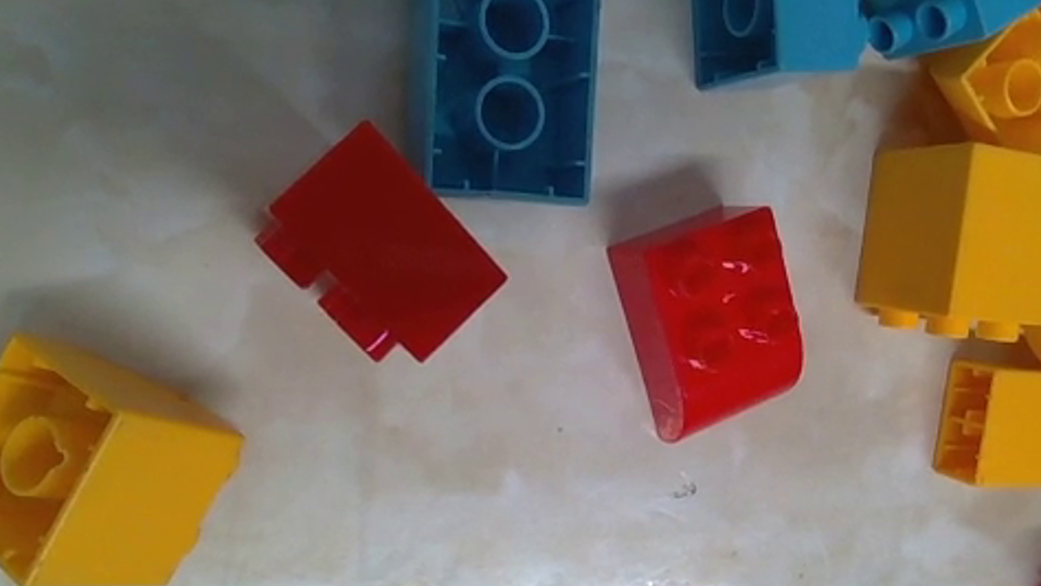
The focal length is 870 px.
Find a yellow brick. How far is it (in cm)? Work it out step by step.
Pixel: (82, 472)
Edges: (20, 585), (139, 377)
Size in the image = sqrt((139 - 20)^2 + (585 - 377)^2) = 240 px
True size ≈ 3.8 cm
Distance from the camera = focal length * true size / size in the image = 870 * 3.8 / 240 = 13.8 cm
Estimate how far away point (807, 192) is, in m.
0.21
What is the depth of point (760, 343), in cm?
18.7
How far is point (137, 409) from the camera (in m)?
0.14
